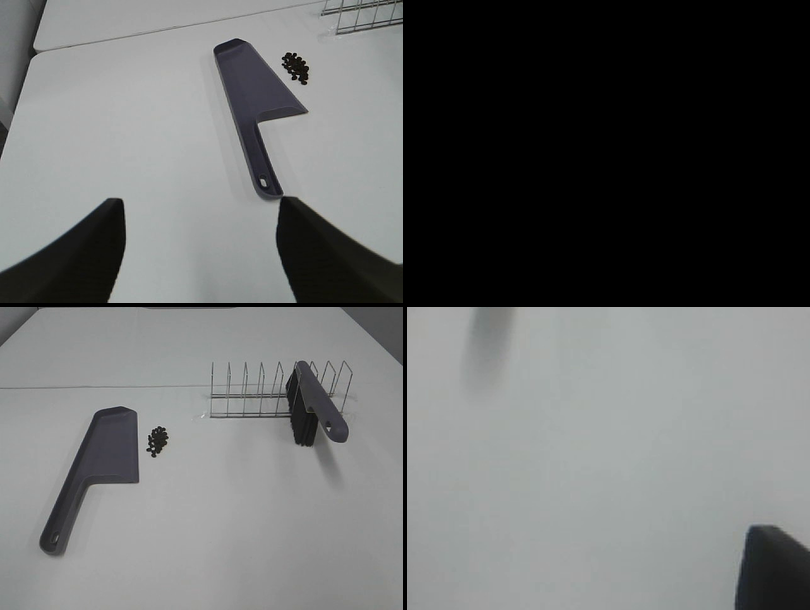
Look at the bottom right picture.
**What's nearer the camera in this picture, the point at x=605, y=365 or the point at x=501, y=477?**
The point at x=501, y=477

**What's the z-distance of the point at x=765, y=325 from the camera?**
About 54.2 cm

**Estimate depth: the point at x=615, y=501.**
About 41.6 cm

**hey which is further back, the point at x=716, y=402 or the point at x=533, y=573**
The point at x=716, y=402

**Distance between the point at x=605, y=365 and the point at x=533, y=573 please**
About 18.4 cm

